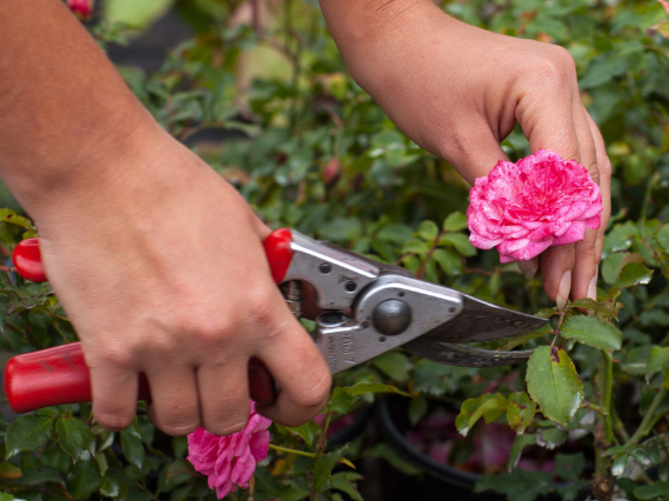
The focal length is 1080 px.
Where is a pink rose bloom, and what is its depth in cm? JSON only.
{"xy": [533, 206], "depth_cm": 38.7}
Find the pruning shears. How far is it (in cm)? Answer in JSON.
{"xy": [325, 299], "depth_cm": 41.0}
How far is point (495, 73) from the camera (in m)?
0.44
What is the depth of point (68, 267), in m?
0.35
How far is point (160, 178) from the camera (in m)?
0.35
